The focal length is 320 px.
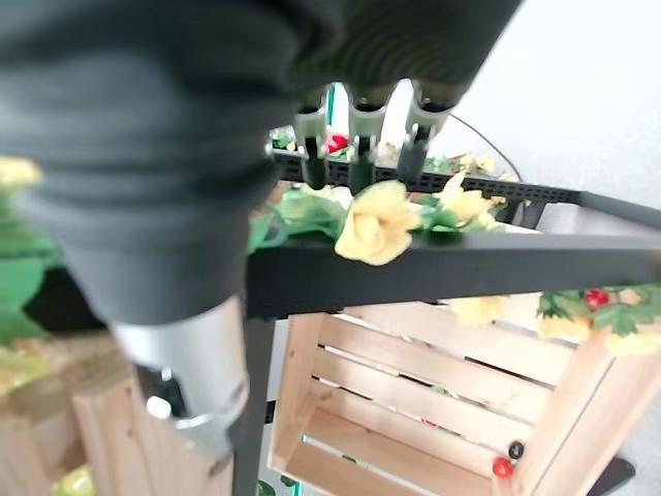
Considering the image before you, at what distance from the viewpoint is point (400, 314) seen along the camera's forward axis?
523mm

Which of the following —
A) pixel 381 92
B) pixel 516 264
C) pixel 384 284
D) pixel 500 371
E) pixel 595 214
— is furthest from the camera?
pixel 595 214

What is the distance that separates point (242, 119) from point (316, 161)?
0.433ft

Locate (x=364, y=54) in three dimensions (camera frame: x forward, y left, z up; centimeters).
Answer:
(7.1, -1.1, 4.5)

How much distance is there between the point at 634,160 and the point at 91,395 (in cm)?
95.6

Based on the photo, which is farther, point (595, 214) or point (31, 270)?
point (595, 214)

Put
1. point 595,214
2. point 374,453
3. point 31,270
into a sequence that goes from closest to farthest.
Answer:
point 31,270
point 374,453
point 595,214

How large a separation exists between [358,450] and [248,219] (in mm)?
596

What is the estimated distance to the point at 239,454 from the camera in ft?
0.523

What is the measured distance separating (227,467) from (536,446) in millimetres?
505

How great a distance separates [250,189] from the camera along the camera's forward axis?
60 millimetres

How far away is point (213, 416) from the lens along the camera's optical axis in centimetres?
8.1

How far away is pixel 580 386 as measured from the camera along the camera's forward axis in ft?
1.323

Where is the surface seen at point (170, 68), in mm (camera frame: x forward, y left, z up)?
(43, 19, 25)

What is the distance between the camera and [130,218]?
53mm

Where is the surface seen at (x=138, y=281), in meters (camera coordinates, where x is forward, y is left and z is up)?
(0.060, 0.032, -0.003)

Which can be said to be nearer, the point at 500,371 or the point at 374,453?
the point at 500,371

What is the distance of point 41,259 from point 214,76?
0.071 m

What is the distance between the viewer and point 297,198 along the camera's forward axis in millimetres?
145

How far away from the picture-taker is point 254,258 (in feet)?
0.370

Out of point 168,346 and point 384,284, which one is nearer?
point 168,346

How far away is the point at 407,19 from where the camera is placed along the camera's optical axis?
0.063m

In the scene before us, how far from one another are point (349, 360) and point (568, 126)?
30.52 inches
